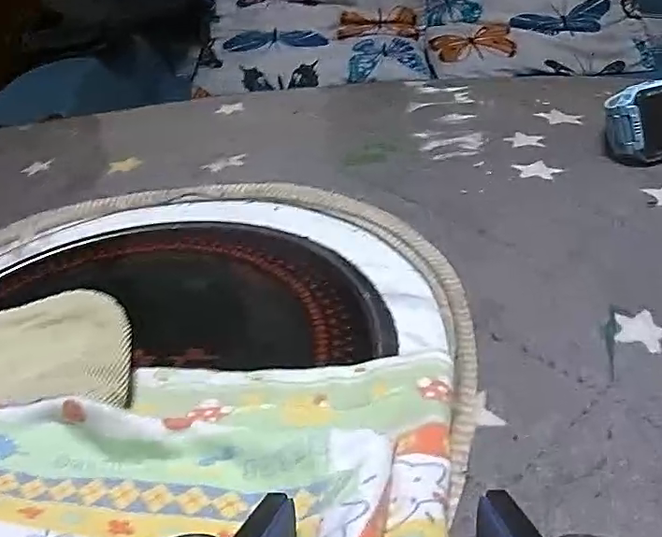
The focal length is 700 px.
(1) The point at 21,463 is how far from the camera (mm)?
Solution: 188 mm
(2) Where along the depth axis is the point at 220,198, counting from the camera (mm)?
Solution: 374 mm
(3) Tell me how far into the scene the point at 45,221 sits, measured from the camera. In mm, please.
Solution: 377 mm
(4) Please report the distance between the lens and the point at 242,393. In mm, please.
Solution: 222 mm
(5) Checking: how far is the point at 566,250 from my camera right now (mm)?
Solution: 280 mm
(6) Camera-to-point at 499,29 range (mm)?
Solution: 1685 mm
